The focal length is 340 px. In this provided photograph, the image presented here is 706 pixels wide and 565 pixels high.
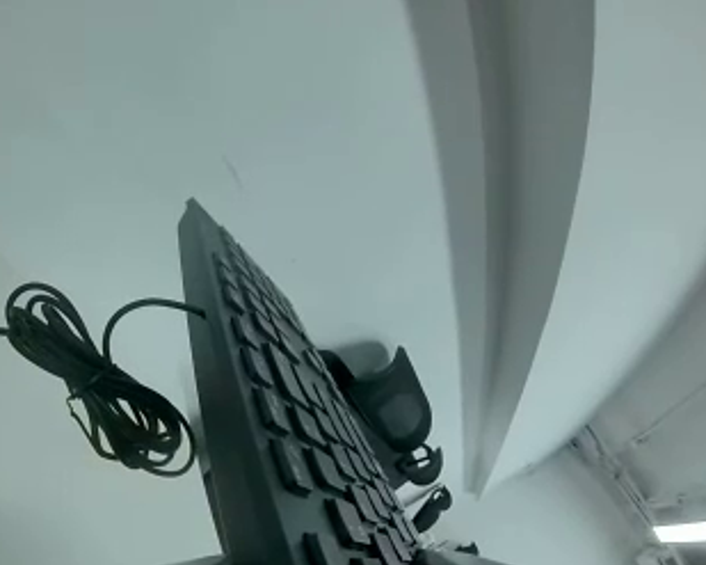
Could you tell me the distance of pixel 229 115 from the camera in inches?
13.72

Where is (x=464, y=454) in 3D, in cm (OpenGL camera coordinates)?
(71.5, -102.7, -190.2)

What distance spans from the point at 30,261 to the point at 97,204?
0.339ft

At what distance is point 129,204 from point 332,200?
241 millimetres

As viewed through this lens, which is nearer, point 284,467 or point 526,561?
point 284,467

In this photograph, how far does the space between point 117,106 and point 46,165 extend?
0.090m

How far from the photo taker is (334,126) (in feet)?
1.332

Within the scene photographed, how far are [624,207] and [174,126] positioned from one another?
0.665 meters

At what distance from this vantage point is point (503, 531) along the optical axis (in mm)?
3263

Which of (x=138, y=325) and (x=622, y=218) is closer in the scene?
(x=138, y=325)

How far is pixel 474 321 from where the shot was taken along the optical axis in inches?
33.23

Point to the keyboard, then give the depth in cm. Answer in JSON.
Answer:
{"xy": [293, 474], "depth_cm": 9.1}

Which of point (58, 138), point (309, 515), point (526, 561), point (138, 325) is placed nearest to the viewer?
point (309, 515)

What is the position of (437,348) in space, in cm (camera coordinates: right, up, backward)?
(21.5, -16.1, -85.5)

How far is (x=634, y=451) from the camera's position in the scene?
2924 millimetres

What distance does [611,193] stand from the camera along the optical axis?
0.508 meters

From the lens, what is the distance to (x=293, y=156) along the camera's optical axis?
407 millimetres

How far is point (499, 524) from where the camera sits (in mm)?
3337
